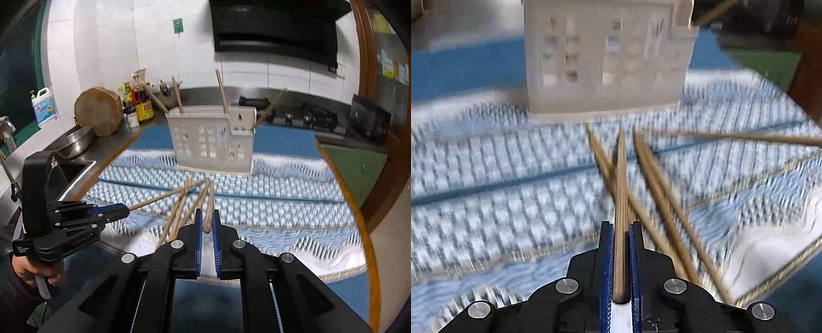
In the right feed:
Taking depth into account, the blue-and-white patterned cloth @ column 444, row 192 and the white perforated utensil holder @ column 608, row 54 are 204 mm apart.
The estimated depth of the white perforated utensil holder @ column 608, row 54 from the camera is 270 mm.
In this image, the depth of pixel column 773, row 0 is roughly 855 mm.
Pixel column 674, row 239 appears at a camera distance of 220 mm.
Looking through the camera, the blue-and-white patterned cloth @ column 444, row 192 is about 217 mm away.
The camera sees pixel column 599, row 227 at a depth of 223 mm.
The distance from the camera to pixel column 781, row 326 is 57 mm.
